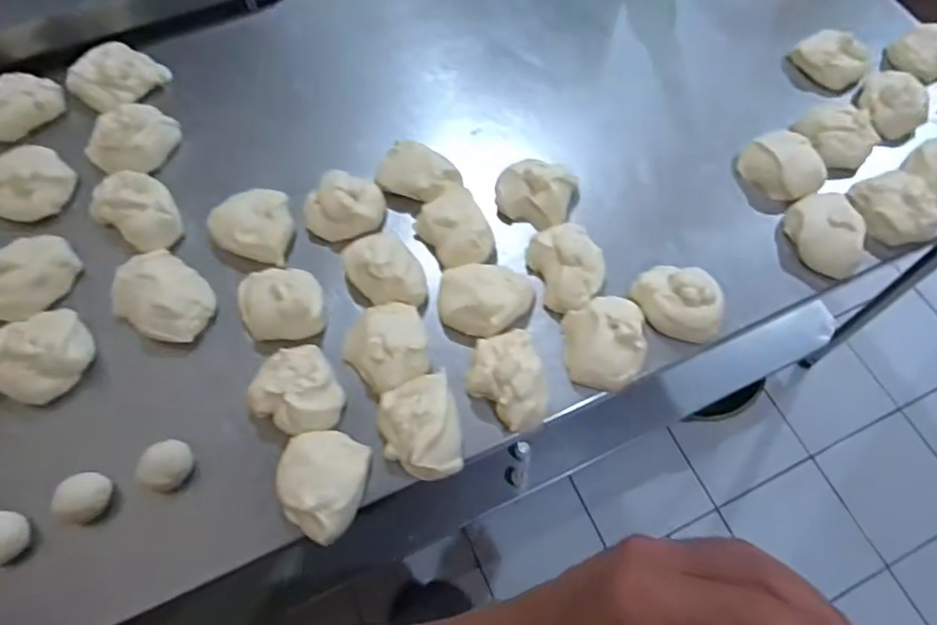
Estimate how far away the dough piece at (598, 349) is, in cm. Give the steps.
Edge pixels: (604, 296), (604, 392)
Actual span ≈ 11.9 cm
Span in the image = 392 - 296 = 96 px
Focal length ≈ 580 px
Distance = focal length × actual span / span in the image = 580 × 11.9 / 96 = 71.9 cm
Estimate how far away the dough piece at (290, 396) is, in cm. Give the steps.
Edge pixels: (246, 395), (345, 395)
Actual span ≈ 11.8 cm
Span in the image = 345 - 246 = 99 px
Distance = focal length × actual span / span in the image = 580 × 11.8 / 99 = 69.1 cm
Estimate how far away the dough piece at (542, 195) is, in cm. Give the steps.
Edge pixels: (495, 195), (579, 195)
Actual span ≈ 12.0 cm
Span in the image = 579 - 495 = 84 px
Distance = focal length × actual span / span in the image = 580 × 12.0 / 84 = 82.9 cm
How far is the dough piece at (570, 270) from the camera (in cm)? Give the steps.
Edge pixels: (549, 227), (585, 304)
Actual span ≈ 11.1 cm
Span in the image = √((585 - 549)² + (304 - 227)²) = 85 px
Distance = focal length × actual span / span in the image = 580 × 11.1 / 85 = 75.7 cm
